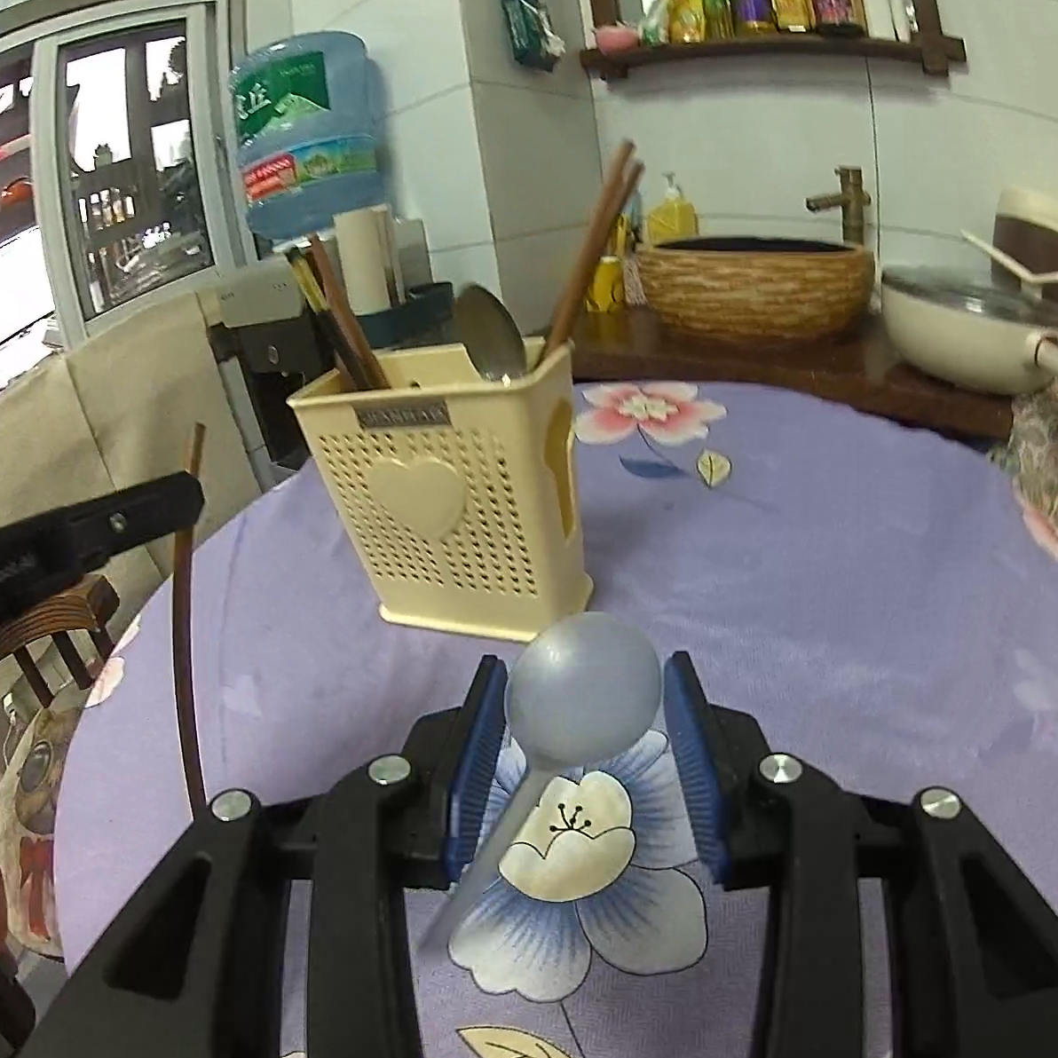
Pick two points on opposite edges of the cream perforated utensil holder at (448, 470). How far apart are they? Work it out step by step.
Physical size ≈ 16.9 cm
Opposite edges: (426, 348), (452, 631)
Apparent size = √((452 − 426)² + (631 − 348)²) = 284 px
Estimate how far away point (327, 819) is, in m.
0.062
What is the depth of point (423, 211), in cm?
84.4
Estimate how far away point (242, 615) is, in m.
0.352
